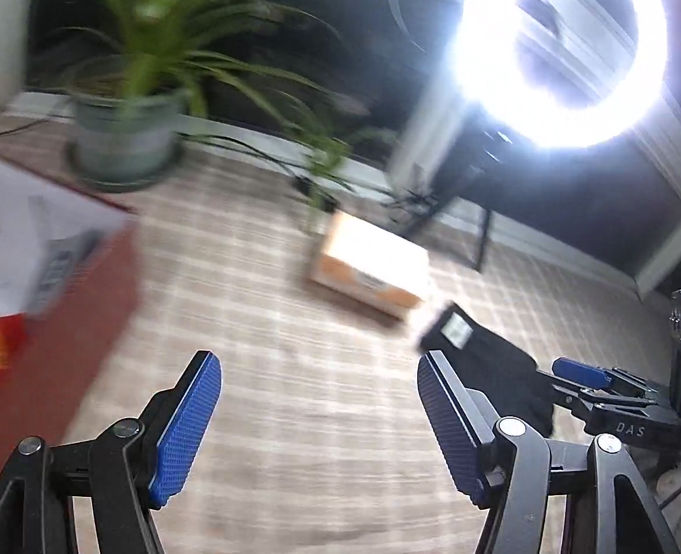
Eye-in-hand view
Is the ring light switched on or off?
Switched on
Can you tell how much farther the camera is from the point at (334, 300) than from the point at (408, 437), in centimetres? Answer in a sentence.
My estimate is 7.5 centimetres.
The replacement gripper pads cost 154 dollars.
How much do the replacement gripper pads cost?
The replacement gripper pads cost 154 dollars.
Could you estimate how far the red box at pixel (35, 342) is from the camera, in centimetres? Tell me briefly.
Roughly 11.1 centimetres from the viewpoint.
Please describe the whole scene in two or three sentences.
A surface covered in pale checked cloth sits beside dark windows, with a leafy green plant in a pot at the back left and a glowing ring light on a stand at the back right. A small orange and white box and a dark item with a white label lie near the middle, and a reddish open box is at the left edge. Black gripper fingers with blue pads reach in from the bottom, and another similar gripper is visible on the right.
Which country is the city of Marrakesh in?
Morocco
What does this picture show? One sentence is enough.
A robot gripper with blue pads is held open over a checked cloth surface with a small box, a dark cloth-like item, a potted plant and a bright ring light around it.
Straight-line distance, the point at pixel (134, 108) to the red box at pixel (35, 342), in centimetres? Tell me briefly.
Just about 23.4 centimetres.
